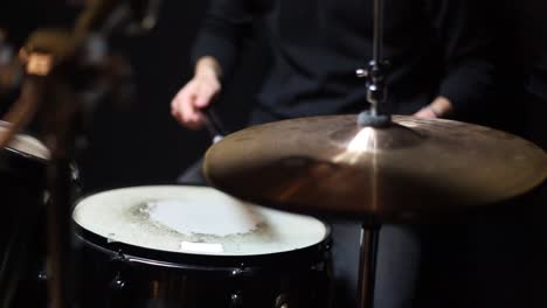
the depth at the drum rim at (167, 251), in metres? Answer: 1.535 m from the camera.
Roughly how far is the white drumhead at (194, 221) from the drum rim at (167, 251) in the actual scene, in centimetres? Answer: About 15.3 cm, straight-line.
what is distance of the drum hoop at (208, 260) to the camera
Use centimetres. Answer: The depth is 153.2 cm.
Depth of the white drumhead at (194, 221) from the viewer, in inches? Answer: 66.2 in or so.
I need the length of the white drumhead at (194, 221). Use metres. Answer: I'd put the white drumhead at (194, 221) at 0.368 m.
